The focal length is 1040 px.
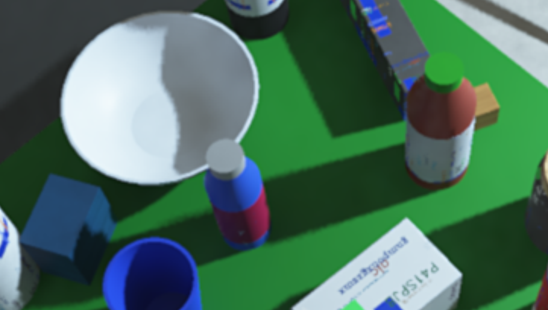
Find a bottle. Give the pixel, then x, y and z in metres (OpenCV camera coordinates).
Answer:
[237,196], at (-0.030, 0.034, 0.848)

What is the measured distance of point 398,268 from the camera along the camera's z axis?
83.2cm

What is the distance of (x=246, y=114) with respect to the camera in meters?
0.960

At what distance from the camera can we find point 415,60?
95.2cm

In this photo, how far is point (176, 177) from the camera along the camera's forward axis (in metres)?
0.914

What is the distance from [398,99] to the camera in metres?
0.971

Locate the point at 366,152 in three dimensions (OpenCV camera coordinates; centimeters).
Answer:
(8.6, -0.2, 97.1)

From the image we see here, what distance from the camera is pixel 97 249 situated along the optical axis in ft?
3.060

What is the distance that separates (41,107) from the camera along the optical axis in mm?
1402

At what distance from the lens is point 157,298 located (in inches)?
36.16
